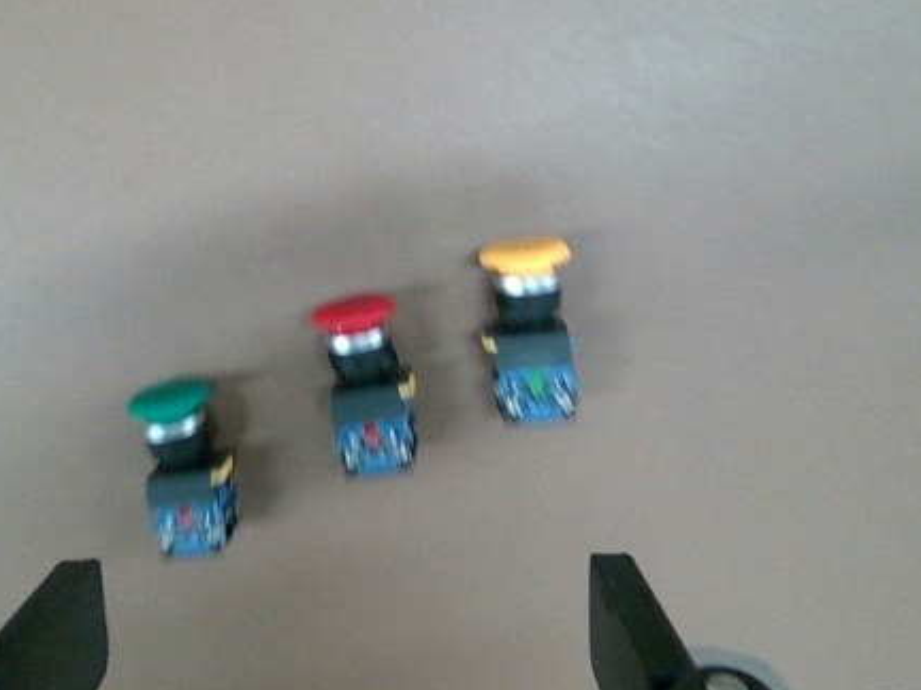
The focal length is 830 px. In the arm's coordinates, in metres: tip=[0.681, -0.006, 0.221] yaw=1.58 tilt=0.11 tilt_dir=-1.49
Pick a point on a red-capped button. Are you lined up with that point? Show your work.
Red-capped button: at (361, 311)
Spot straight below the gripper: (428, 339)
Offset right in the picture ≈ -0.027 m
Offset up in the picture ≈ 0.017 m
Picture right, in the arm's axes = (cos(yaw), sin(yaw)) = (cos(1.58), sin(1.58)) = (-0.009, 1.000)
Picture up, in the arm's axes = (-sin(yaw), cos(yaw)) = (-1.000, -0.009)
Move = offset right · picture right + offset up · picture up = -0.027 · (-0.009, 1.000) + 0.017 · (-1.000, -0.009) = (-0.017, -0.027) m
Target = tip + move = (0.681, -0.006) + (-0.017, -0.027) = (0.664, -0.033) m
Distance to move = √((-0.017)² + (-0.027)²) = 0.032 m
Lined up (within 0.02 m)? 0.032 ≥ 0.02, so no
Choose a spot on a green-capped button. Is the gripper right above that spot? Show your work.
Green-capped button: at (171, 401)
Spot straight below the gripper: (428, 339)
Offset right in the picture ≈ -0.115 m
Offset up in the picture ≈ -0.024 m
Picture right, in the arm's axes = (cos(yaw), sin(yaw)) = (cos(1.58), sin(1.58)) = (-0.009, 1.000)
Picture up, in the arm's axes = (-sin(yaw), cos(yaw)) = (-1.000, -0.009)
Move = offset right · picture right + offset up · picture up = -0.115 · (-0.009, 1.000) + (-0.024) · (-1.000, -0.009) = (0.025, -0.115) m
Target = tip + move = (0.681, -0.006) + (0.025, -0.115) = (0.706, -0.121) m
Distance to move = √(0.025² + (-0.115)²) = 0.118 m
Lined up (within 0.02 m)? 0.118 ≥ 0.02, so no
